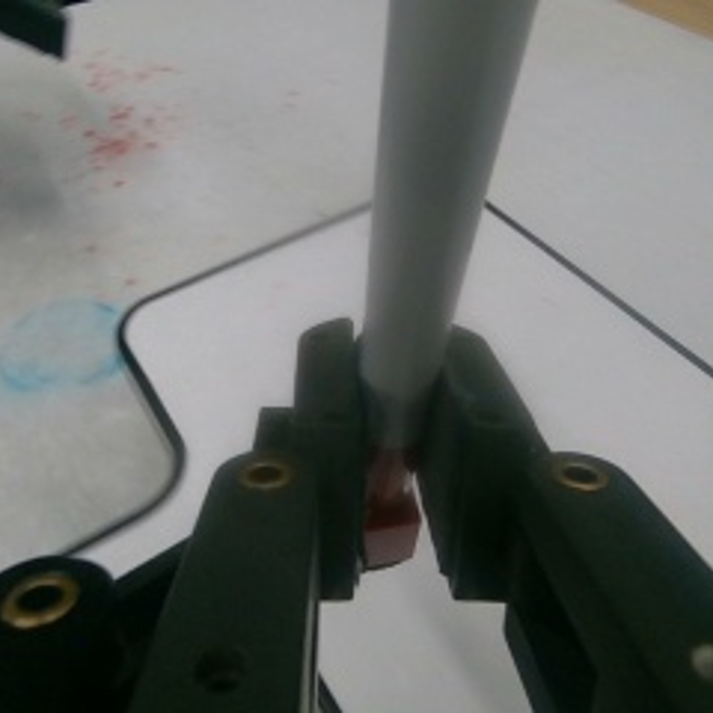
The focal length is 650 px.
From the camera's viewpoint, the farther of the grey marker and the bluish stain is the bluish stain.
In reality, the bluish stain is 1.6 in wide.
